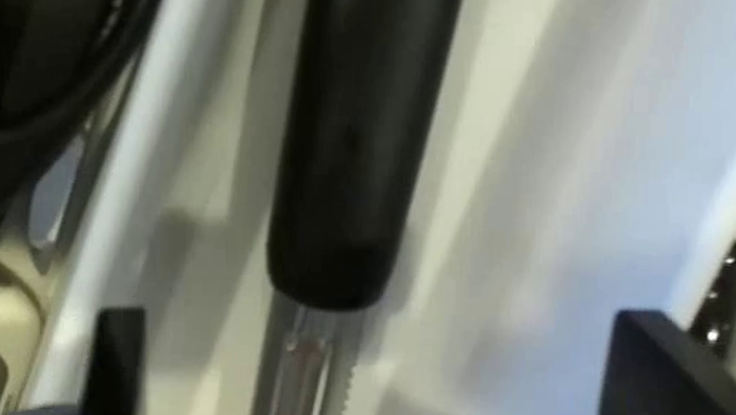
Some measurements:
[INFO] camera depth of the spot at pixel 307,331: 0.20 meters
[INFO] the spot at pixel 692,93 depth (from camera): 0.18 meters
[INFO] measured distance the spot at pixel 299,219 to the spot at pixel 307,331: 0.02 meters
